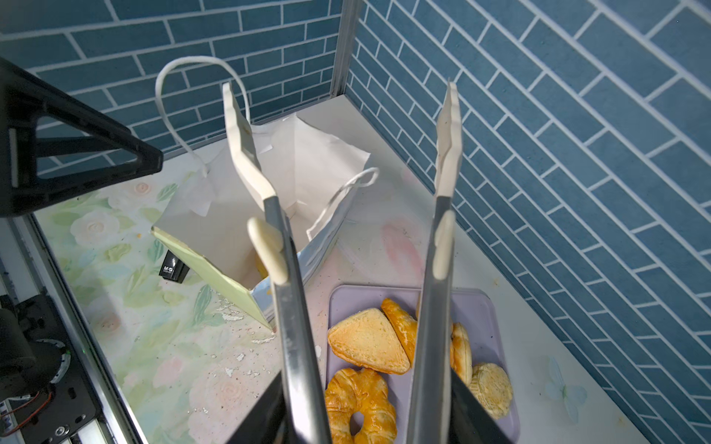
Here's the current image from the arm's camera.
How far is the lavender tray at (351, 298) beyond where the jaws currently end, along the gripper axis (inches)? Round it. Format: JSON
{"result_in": 13}

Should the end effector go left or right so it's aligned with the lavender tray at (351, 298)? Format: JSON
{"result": "left"}

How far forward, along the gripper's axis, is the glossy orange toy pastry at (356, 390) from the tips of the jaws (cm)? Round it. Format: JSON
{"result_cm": 20}

